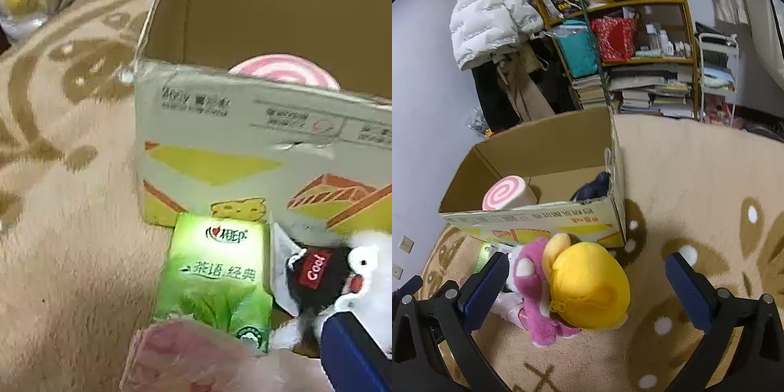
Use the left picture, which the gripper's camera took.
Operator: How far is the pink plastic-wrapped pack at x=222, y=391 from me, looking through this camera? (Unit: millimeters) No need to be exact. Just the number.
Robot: 154
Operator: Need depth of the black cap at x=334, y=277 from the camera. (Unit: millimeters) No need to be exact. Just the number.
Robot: 188
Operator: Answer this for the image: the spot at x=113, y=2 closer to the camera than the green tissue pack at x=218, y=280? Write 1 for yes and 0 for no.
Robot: 0
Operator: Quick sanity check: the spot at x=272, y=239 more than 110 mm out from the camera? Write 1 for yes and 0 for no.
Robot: 1
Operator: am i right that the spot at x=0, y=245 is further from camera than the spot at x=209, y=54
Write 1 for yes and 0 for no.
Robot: 0
